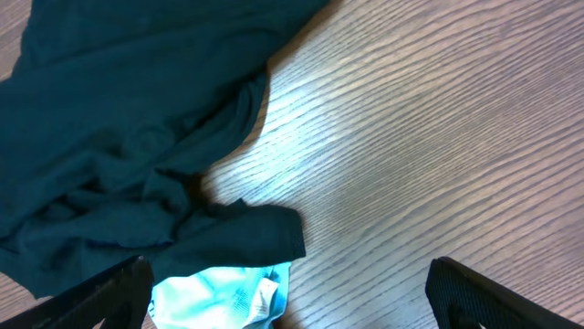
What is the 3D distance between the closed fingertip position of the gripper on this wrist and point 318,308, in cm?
24.1

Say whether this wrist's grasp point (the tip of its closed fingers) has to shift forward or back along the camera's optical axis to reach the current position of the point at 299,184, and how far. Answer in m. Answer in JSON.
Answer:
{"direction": "forward", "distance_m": 0.212}

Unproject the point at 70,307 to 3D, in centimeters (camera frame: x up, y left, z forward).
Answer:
(-3.0, 4.6, 6.1)

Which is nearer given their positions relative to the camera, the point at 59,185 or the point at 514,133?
the point at 514,133

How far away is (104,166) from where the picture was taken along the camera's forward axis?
0.308m

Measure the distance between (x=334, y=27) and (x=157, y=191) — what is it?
0.248 metres

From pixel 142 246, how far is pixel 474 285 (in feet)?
0.991

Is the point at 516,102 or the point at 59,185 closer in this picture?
the point at 516,102

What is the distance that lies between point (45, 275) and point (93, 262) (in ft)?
0.208

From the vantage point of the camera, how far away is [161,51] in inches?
11.75

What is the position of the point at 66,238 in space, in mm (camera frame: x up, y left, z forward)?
(-77, 231, 303)

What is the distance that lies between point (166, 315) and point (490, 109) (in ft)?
1.266

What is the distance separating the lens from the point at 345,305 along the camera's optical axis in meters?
0.302

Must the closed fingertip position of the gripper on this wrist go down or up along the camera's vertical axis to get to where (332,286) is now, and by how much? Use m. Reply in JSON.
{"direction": "down", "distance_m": 0.091}

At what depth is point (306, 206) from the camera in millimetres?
306

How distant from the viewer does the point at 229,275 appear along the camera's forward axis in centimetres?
29.7

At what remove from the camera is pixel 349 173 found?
0.302 metres

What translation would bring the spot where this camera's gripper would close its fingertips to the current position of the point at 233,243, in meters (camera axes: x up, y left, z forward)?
(-0.044, 0.055, 0.196)

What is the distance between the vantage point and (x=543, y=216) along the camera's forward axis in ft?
0.940

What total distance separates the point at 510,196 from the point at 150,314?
0.390 m

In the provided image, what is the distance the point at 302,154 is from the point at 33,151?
28.7 centimetres

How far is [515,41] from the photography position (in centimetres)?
29.0

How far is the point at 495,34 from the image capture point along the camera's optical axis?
291 mm

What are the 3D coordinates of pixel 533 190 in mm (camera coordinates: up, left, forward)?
(-27, -239, 288)
